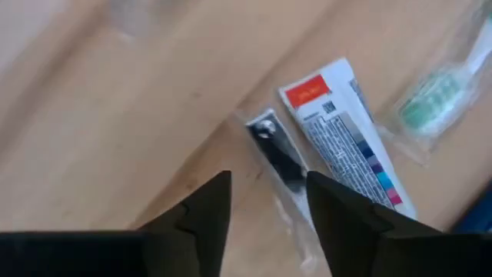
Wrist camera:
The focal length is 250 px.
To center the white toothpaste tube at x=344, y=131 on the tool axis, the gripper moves 4 cm right and 2 cm up.
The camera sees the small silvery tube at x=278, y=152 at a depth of 12 cm.
